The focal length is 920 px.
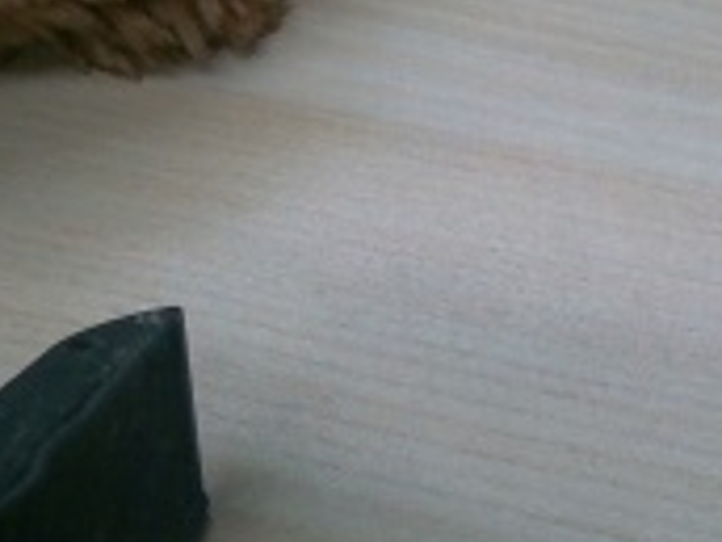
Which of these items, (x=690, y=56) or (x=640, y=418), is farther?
(x=690, y=56)

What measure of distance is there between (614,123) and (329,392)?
2.08 inches

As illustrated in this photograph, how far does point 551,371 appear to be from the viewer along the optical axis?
0.345ft

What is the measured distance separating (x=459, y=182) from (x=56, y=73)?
6.1 centimetres

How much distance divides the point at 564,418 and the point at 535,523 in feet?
0.041

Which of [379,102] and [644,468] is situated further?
[379,102]

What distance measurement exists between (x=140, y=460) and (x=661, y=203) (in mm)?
71

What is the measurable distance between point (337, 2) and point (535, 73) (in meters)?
0.032

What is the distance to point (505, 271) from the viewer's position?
112mm

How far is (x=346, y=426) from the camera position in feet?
0.347

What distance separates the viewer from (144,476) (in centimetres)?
7.8

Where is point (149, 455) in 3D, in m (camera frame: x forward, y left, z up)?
(0.079, 0.017, -0.015)

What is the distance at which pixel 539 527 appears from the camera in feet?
0.317

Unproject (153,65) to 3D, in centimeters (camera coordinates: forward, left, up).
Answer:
(13.5, 2.9, 2.9)

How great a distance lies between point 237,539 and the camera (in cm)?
10.1

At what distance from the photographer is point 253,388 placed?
0.110 metres

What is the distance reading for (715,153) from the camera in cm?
11.7

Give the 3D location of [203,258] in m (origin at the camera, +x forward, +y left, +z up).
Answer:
(0.119, 0.019, 0.002)

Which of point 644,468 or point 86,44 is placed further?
point 86,44

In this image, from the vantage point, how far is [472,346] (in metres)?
0.108
